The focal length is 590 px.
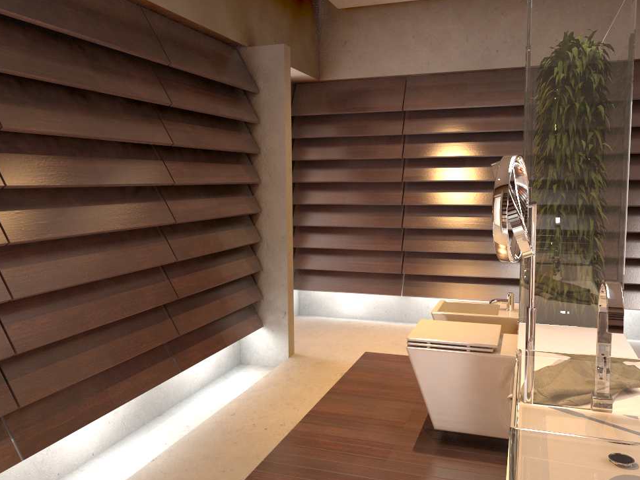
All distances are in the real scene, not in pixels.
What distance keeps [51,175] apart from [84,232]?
26 cm

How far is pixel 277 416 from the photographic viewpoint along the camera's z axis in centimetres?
289

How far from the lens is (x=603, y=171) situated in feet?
6.83

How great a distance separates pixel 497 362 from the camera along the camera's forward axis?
7.96 ft

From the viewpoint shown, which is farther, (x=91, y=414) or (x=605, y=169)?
(x=91, y=414)

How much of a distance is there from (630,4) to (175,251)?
7.15 feet

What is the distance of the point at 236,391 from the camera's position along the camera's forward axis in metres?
3.43

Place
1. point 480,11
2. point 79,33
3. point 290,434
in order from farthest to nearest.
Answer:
point 480,11 > point 290,434 > point 79,33

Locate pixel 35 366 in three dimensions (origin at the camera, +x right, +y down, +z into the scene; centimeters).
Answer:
(-104, 46, 214)

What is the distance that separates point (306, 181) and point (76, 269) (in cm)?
294

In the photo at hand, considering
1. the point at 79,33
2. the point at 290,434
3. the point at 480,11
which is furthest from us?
the point at 480,11

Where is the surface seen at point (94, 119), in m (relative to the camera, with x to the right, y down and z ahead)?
(-0.91, -0.49, 2.37)

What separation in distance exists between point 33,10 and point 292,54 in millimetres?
2558

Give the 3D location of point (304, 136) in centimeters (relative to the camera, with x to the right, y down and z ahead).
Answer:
(-13, -88, 500)

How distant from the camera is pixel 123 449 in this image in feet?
8.84

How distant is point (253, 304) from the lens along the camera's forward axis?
3.88 meters

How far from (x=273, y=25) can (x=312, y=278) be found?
2.15 metres

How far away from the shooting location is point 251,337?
3.91 metres

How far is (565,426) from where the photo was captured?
42.6 inches

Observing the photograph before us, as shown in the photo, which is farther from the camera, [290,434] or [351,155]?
[351,155]

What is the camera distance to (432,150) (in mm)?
4676

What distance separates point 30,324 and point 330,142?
10.9 feet

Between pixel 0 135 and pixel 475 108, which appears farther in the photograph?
pixel 475 108
